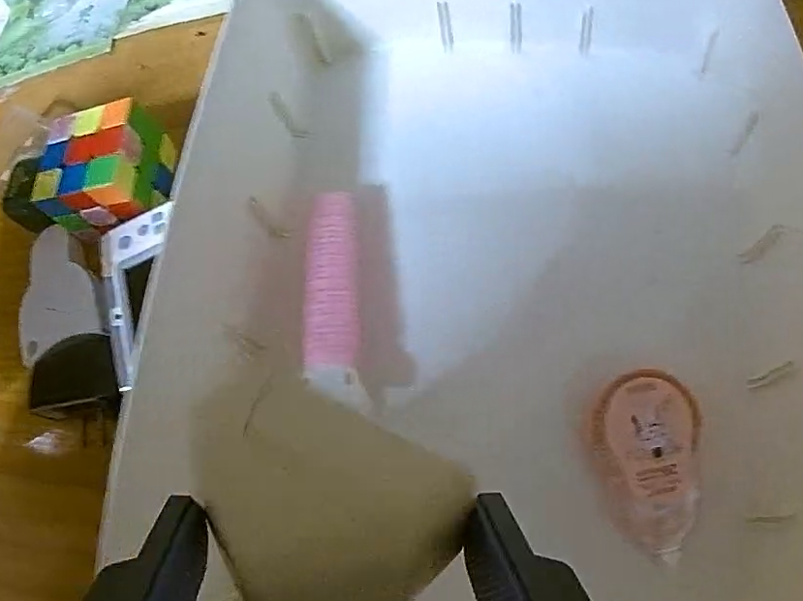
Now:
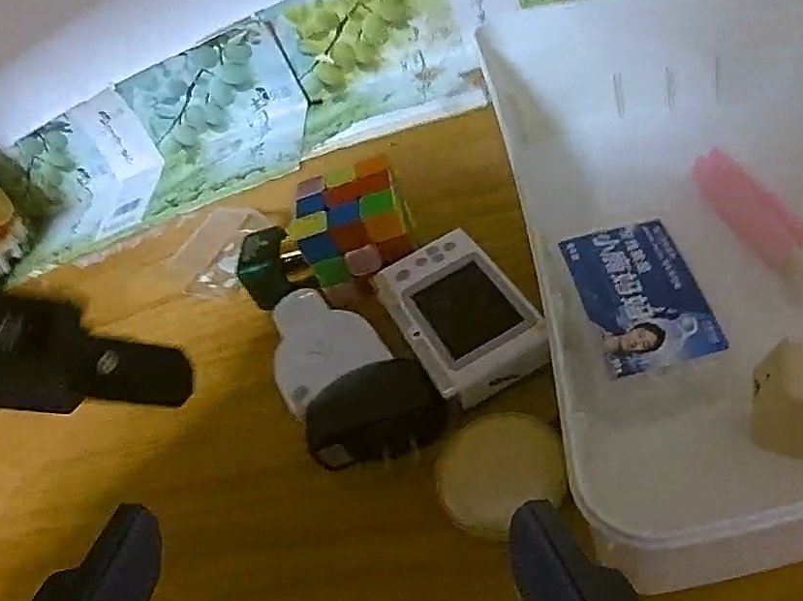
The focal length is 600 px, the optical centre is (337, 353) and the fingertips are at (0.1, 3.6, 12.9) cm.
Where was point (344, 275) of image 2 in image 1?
[84, 225]
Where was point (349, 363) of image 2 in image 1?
[69, 328]
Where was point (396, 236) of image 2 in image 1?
[121, 203]
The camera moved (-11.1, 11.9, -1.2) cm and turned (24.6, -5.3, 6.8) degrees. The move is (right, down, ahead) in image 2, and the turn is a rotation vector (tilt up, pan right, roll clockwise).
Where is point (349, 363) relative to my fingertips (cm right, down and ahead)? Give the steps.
Same point in image 1: (69, 328)
Lens distortion: large, but it mostly cancels out here
Corrected for the turn = (69, 328) rotated by (-24.6, 5.3, -6.8) degrees = (128, 625)
Disparity in y = 625 - 363 = 262 px
Pixels from centre = 625 - 353 = 272 px
Depth = (focal length * move down - pixels from centre * move ahead) / disparity = (600 * 11.9 - 272 * (-1.2)) / 262 = (7140 - (-326.4)) / 262 = 7466.4 / 262 = 28.5 cm
Right of the camera = (x - centre x) * depth / focal length = (349 - 337) * 28.5 / 600 = 0.6 cm
Down from the camera = (y - centre y) * depth / focal length = (363 - 353) * 28.5 / 600 = 0.5 cm
Offset = (right, down, depth) - fingertips = (0.6, 0.5, 28.5) - (0.1, 3.6, 12.9) = (0.5, -3.1, 15.6) cm
Would the fingertips close on that exact spot? no
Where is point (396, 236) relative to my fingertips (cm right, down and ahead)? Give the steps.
Same point in image 1: (121, 203)
Lens distortion: large, but it mostly cancels out here
Corrected for the turn = (121, 203) rotated by (-24.6, 5.3, -6.8) degrees = (183, 488)
Disparity in y = 488 - 236 = 252 px
Pixels from centre = 488 - 353 = 135 px
Depth = (focal length * move down - pixels from centre * move ahead) / disparity = (600 * 11.9 - 135 * (-1.2)) / 252 = (7140 - (-162)) / 252 = 7302 / 252 = 29.0 cm
Right of the camera ~ 2.9 cm
Down from the camera ~ -5.8 cm
Offset = (right, down, depth) - fingertips = (2.9, -5.8, 29.0) - (0.1, 3.6, 12.9) = (2.8, -9.4, 16.1) cm
Would the fingertips close on that exact spot? no
